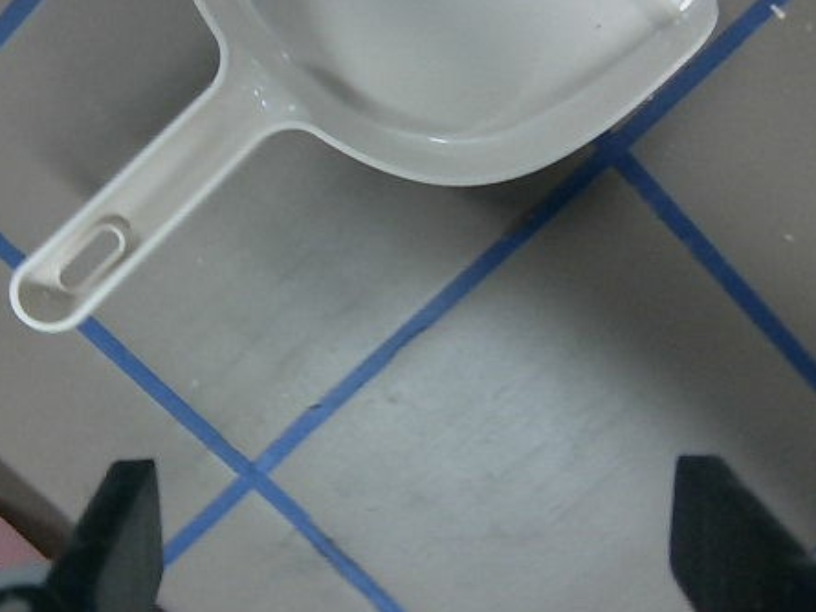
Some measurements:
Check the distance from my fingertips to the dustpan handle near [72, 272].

roughly 22.8 cm

